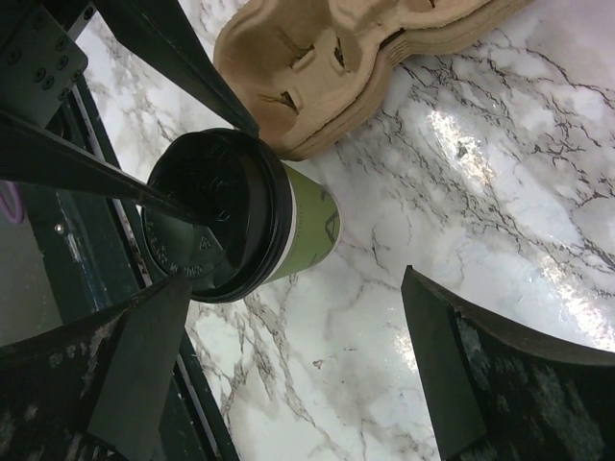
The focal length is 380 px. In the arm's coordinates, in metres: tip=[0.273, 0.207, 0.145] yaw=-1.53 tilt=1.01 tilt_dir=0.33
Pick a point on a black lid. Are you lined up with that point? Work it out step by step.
Black lid: pixel (221, 172)
Going straight down, the gripper lands at: (380, 271)
Offset right in the picture ≈ -0.041 m
Offset up in the picture ≈ 0.050 m
Picture right, in the arm's axes = (cos(yaw), sin(yaw)) = (cos(-1.53), sin(-1.53)) = (0.041, -0.999)
Picture up, in the arm's axes = (-sin(yaw), cos(yaw)) = (0.999, 0.041)
Move = offset right * picture right + offset up * picture up = -0.041 * (0.041, -0.999) + 0.050 * (0.999, 0.041) = (0.048, 0.043) m
New position = tip + move = (0.273, 0.207) + (0.048, 0.043) = (0.321, 0.250) m
Length of the move = sqrt(0.048^2 + 0.043^2) = 0.064 m
Lined up (within 0.02 m)? 0.064 >= 0.02, so no
